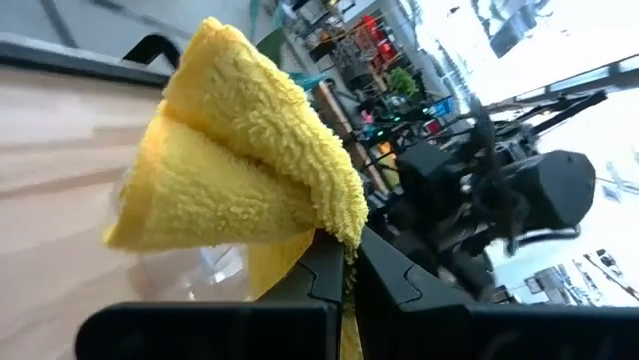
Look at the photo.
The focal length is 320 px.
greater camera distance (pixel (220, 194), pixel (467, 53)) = pixel (467, 53)
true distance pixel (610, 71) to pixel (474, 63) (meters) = 2.31
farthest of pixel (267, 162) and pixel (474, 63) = pixel (474, 63)
